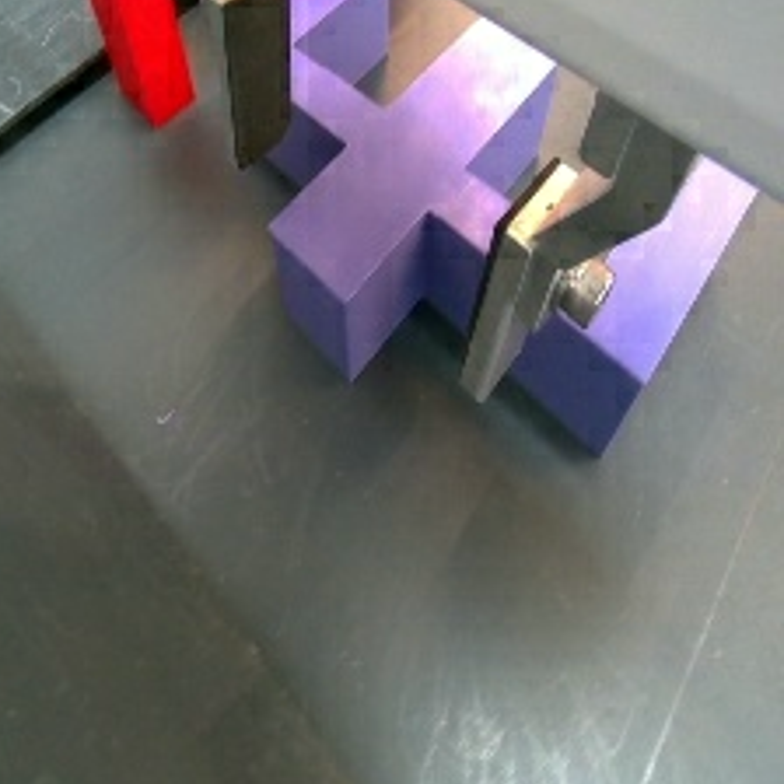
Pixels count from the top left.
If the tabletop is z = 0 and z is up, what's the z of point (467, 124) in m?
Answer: 0.030m.
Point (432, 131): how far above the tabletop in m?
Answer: 0.030m.
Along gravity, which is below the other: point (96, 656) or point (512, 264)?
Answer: Point (96, 656).
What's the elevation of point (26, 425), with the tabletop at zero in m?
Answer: 0.021m.
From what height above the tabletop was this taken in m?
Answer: 0.139m.
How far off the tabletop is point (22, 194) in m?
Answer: 0.000m.
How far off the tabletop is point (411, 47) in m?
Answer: 0.000m.
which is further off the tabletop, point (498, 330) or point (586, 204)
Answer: Point (586, 204).
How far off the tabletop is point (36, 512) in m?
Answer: 0.030m.
